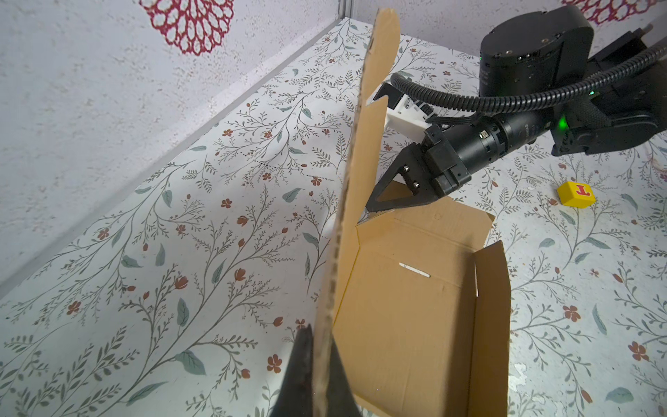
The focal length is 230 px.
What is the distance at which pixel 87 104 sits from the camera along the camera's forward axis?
305 millimetres

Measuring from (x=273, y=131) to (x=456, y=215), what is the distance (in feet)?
1.05

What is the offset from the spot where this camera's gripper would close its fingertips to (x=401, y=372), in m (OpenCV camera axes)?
(0.087, 0.110, 0.146)

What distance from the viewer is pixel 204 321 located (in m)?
0.27

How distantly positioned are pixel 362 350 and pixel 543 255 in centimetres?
26.9

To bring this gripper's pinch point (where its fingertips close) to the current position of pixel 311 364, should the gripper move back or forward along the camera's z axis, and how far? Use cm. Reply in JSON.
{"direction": "back", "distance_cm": 2.2}

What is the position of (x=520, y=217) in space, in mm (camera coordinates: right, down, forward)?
(293, 15, 334)

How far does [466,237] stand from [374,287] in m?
0.14

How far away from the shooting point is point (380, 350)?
0.823ft

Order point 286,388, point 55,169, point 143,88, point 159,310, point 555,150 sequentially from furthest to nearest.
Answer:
point 143,88, point 55,169, point 159,310, point 555,150, point 286,388

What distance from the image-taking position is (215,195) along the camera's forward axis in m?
0.35

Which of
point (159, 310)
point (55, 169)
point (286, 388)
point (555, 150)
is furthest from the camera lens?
point (55, 169)

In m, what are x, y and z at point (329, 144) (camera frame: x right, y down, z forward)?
(0.021, -0.100, 0.402)

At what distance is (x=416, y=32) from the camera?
635 mm

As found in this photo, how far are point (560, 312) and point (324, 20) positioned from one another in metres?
0.75

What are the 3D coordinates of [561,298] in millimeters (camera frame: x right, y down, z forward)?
(295, 104, 281)

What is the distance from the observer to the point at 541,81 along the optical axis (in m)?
0.19

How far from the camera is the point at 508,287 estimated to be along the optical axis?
23.1 cm

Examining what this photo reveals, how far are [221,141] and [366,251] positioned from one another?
11.81 inches

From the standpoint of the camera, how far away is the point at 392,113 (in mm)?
259

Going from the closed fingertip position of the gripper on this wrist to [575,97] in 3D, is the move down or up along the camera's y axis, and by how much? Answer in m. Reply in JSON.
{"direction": "up", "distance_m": 0.131}

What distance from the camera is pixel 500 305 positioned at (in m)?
0.23

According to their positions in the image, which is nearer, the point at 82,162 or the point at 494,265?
the point at 494,265

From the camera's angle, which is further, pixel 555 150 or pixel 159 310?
pixel 159 310

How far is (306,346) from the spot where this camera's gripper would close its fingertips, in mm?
17

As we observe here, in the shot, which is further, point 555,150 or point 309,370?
point 555,150

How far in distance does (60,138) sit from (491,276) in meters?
0.55
